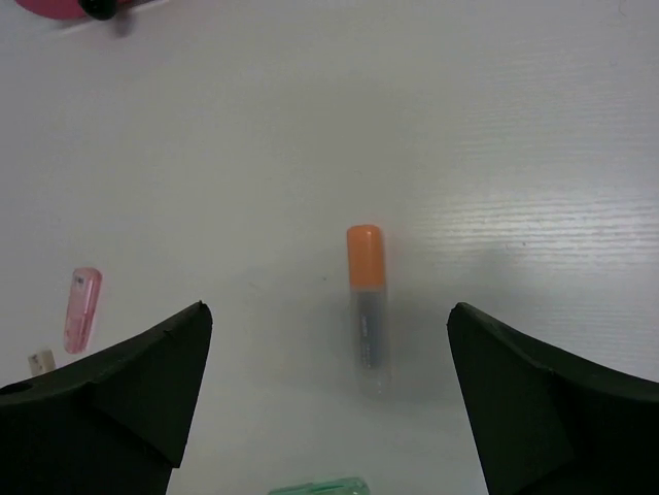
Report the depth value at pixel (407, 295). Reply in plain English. 28.1cm from the camera.
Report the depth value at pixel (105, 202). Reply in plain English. 38.1cm from the camera.
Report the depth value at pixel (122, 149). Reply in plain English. 37.5cm from the camera.
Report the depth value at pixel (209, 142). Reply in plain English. 34.0cm from the camera.
